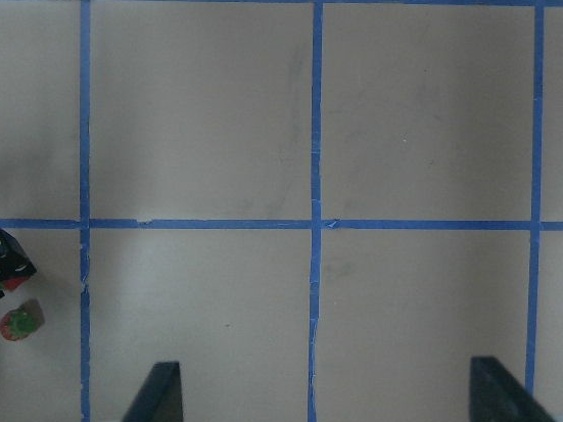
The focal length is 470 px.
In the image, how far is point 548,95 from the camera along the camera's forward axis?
495 millimetres

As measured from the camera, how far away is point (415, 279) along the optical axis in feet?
1.668

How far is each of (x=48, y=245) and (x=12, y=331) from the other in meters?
0.090

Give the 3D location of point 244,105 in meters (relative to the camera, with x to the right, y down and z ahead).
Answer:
(-0.038, -0.110, 0.493)

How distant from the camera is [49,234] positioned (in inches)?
19.67

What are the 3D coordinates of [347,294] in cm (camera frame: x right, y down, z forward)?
(7.1, 8.9, 50.9)

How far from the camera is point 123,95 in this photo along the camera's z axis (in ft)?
1.610

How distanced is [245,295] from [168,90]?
230 mm

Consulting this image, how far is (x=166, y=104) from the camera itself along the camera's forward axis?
49.2cm

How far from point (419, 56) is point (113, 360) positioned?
0.455m

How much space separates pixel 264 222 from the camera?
50.2 cm

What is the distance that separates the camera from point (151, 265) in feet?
1.653

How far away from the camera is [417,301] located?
51.0cm

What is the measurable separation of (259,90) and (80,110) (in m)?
0.186

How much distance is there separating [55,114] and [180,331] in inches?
10.28

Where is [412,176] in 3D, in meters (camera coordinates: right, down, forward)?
(0.138, -0.037, 0.500)

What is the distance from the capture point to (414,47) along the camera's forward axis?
490 mm

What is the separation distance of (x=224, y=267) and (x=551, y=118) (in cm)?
38.1
